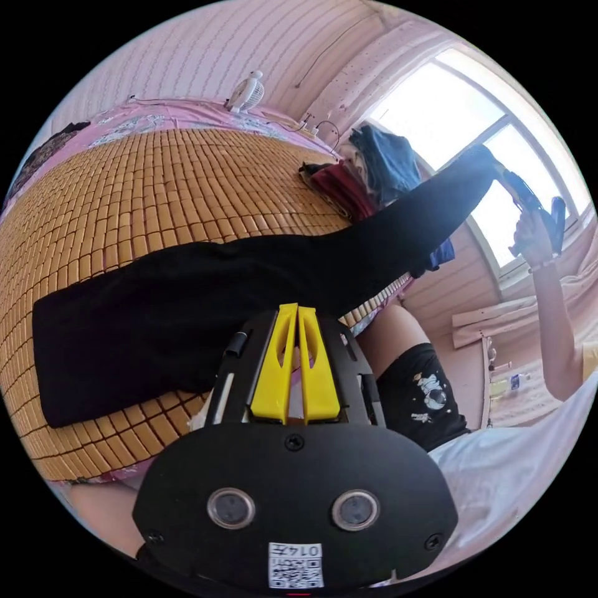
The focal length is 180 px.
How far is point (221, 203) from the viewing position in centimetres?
29.1

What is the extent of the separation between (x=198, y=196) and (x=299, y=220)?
22.6 centimetres

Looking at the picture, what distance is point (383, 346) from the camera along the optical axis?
0.356m

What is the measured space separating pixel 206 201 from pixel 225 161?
0.208m

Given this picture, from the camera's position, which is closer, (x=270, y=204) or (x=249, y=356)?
(x=249, y=356)

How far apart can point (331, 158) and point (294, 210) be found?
0.798 metres

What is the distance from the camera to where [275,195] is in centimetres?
37.5

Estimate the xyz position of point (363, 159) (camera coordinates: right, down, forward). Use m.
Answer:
(0.187, -0.432, 0.394)

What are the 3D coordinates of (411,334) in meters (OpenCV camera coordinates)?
(0.252, 0.067, 0.348)

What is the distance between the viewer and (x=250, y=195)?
1.103ft

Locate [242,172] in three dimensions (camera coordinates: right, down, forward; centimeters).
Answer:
(-15.2, -34.4, 36.4)

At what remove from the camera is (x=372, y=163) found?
38.2 centimetres

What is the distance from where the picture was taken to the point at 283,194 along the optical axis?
397 millimetres

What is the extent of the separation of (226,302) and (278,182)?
0.400m

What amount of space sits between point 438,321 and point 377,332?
141.3cm

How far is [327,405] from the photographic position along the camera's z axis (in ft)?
0.202

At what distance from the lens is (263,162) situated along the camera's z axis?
43.4cm

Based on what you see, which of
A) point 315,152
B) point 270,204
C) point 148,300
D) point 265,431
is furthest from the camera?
point 315,152

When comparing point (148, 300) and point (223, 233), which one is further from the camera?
point (223, 233)

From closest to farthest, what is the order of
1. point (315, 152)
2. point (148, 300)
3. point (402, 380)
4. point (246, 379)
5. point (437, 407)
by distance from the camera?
point (246, 379), point (148, 300), point (437, 407), point (402, 380), point (315, 152)

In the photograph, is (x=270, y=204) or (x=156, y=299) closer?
(x=156, y=299)

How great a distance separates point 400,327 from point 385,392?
0.522 feet

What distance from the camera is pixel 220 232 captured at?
0.867ft
